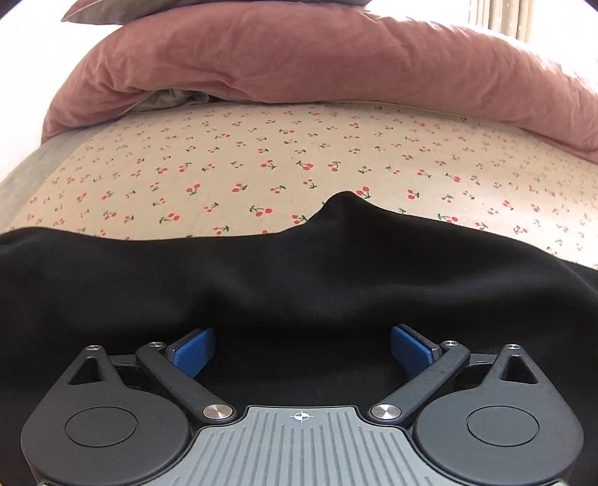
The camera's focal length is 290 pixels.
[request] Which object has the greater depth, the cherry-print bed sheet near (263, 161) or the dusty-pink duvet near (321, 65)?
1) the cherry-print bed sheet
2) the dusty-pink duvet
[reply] 2
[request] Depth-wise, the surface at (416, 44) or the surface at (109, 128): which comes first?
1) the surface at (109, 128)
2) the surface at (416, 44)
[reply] 2
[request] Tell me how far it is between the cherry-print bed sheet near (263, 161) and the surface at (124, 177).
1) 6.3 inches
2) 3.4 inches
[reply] 1
